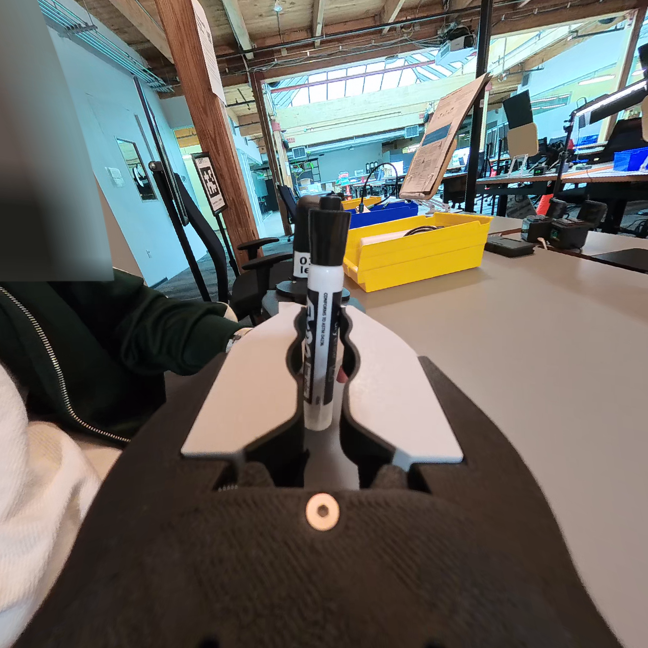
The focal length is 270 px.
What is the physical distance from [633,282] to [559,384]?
32.4 centimetres

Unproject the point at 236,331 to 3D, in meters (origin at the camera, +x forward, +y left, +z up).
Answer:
(0.344, 0.111, -0.010)

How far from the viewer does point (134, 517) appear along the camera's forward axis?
0.172ft

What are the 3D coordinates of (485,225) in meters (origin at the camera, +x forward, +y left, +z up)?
(0.544, -0.324, 0.196)

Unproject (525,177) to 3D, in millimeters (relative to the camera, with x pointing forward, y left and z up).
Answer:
(2163, -1601, 1164)

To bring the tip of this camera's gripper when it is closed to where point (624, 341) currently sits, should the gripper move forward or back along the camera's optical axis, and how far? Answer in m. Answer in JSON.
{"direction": "forward", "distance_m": 0.171}

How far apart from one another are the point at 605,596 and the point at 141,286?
0.515 metres

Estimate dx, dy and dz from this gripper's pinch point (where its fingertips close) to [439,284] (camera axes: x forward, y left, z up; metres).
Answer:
(0.406, -0.234, 0.073)

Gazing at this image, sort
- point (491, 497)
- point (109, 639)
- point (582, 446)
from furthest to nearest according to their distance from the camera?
point (582, 446) > point (491, 497) > point (109, 639)

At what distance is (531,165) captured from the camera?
266.4 centimetres

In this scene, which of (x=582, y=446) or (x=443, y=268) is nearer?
(x=582, y=446)

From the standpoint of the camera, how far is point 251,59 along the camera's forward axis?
4.795m

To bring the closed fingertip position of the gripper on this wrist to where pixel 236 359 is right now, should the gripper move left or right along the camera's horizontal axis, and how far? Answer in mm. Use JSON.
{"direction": "left", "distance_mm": 30}

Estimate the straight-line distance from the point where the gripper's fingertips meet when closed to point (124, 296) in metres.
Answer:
0.339

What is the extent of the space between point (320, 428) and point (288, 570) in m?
0.117

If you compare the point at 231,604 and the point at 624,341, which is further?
the point at 624,341

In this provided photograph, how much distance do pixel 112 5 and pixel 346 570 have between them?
5904 mm

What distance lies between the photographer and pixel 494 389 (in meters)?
0.283

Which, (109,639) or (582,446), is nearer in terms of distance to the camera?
(109,639)

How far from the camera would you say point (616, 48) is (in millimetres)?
4996

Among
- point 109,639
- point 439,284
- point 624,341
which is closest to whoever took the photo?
point 109,639

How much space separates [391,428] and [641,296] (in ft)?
1.825

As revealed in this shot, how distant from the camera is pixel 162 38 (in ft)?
12.895

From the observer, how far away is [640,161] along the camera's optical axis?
5.176 ft

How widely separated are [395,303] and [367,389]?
44.6 cm

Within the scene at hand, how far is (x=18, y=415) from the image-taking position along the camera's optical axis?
0.738 feet

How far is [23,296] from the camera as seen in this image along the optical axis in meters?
0.268
